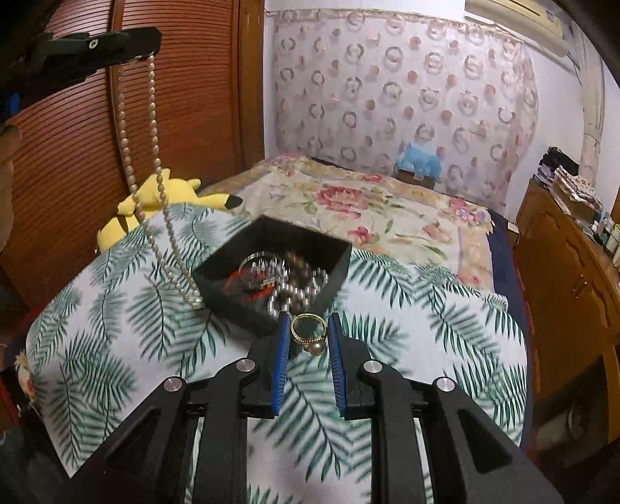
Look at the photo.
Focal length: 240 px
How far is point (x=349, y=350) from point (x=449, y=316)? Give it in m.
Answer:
0.228 meters.
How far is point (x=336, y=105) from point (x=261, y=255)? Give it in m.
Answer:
1.958 meters.
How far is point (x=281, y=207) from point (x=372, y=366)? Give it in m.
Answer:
0.987 meters.
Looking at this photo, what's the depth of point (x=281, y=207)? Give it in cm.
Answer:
101.4 centimeters.
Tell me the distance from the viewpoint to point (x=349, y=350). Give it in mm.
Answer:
89 millimeters.
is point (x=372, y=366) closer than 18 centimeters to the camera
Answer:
Yes.
